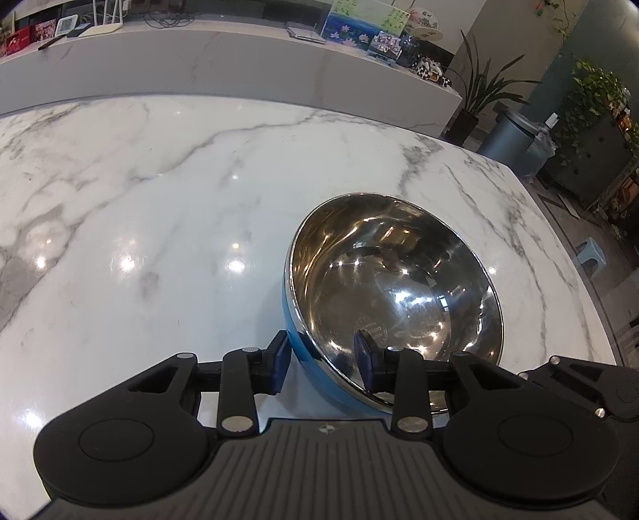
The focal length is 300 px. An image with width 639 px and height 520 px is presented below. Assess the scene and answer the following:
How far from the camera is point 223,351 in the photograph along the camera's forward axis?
0.156 metres

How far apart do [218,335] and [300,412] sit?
64 mm

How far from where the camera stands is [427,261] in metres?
0.205

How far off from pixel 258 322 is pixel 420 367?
0.366 ft

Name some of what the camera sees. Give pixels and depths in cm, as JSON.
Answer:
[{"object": "marble table", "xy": [160, 200], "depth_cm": 19.9}]

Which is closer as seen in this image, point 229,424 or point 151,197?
point 229,424

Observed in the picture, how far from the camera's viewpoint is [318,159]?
0.289 m

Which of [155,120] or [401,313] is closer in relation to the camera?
[401,313]

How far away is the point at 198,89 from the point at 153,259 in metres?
1.156

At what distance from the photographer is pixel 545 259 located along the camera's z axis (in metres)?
0.355

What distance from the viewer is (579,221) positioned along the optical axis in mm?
1911

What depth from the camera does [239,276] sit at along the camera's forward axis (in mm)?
187

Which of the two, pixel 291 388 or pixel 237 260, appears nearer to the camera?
pixel 291 388

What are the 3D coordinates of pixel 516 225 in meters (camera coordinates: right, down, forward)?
(0.286, -0.062, 0.375)

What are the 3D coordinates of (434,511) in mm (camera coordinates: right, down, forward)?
(19, 41, 35)

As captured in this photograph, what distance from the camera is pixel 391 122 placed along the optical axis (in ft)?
4.300

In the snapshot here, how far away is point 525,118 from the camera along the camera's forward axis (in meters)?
1.344

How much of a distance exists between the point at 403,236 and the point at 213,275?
0.424ft
